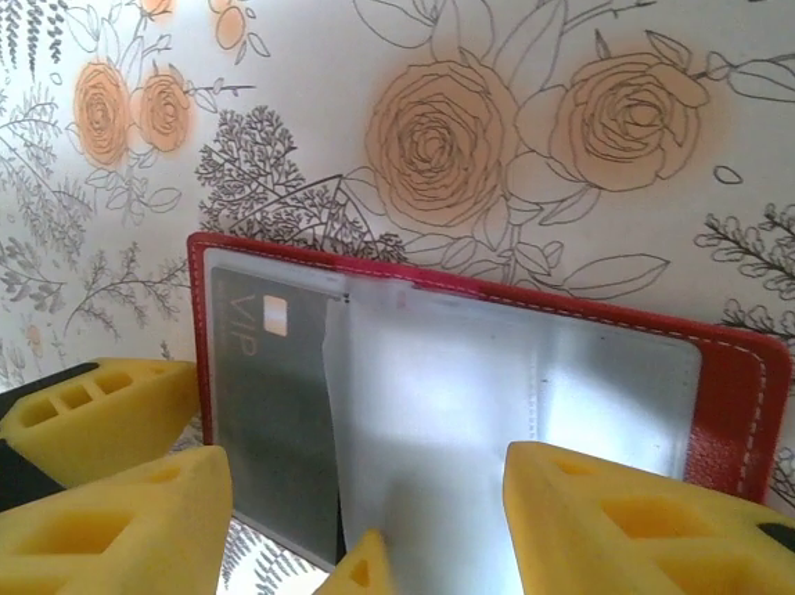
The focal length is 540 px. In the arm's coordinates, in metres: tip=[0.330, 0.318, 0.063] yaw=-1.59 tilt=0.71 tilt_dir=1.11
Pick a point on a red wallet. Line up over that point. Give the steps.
Red wallet: pixel (747, 365)
Going straight down, the gripper lands at: (476, 390)
Error right in the picture ≈ 0.052 m
Error up in the picture ≈ 0.015 m
Picture right, in the arm's axes = (cos(yaw), sin(yaw)) = (cos(-1.59), sin(-1.59)) = (-0.019, -1.000)
Picture up, in the arm's axes = (-sin(yaw), cos(yaw)) = (1.000, -0.019)
Move = error right * picture right + error up * picture up = 0.052 * (-0.019, -1.000) + 0.015 * (1.000, -0.019) = (0.014, -0.052) m
Target = tip + move = (0.330, 0.318) + (0.014, -0.052) = (0.344, 0.266) m
Distance to move = sqrt(0.014^2 + (-0.052)^2) = 0.054 m
Lined up before moving (within 0.02 m)? 0.054 >= 0.02, so no
